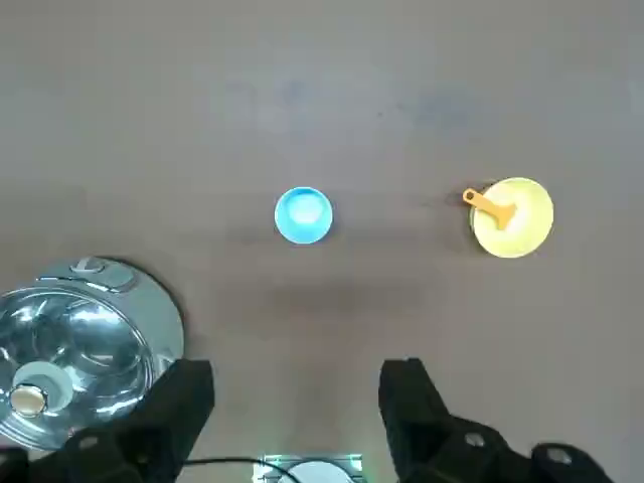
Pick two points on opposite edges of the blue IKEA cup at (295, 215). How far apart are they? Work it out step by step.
Physical size ≈ 8.1 cm
Opposite edges: (274, 215), (333, 215)
Size in pixels = 333 - 274 = 59 px
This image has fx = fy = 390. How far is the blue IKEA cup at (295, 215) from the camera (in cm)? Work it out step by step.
Depth = focal length * physical size / size in pixels = 390 * 8.1 / 59 = 53.5 cm
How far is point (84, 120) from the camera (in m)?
0.56
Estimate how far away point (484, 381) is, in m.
0.68
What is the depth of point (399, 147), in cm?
58.2
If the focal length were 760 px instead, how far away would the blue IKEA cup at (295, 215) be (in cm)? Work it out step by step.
Depth = focal length * physical size / size in pixels = 760 * 8.1 / 59 = 104.3 cm
